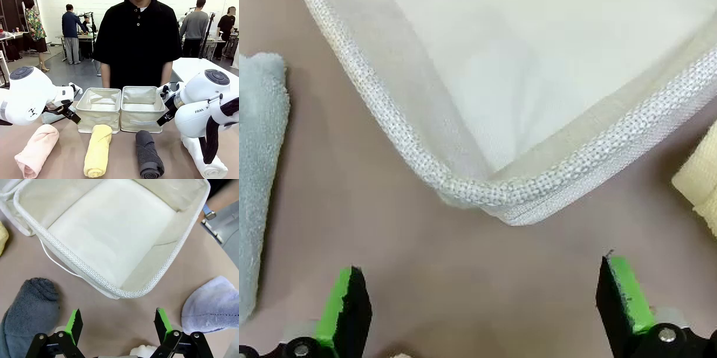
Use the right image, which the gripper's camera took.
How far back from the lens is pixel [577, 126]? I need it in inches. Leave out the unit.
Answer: 9.1
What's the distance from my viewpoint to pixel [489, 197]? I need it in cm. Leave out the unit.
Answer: 10.7
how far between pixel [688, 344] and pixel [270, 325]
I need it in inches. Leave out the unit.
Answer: 10.5
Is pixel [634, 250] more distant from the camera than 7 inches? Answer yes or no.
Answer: yes
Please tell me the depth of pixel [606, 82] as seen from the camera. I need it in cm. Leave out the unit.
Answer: 23.3
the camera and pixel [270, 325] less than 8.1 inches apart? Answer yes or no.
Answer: no
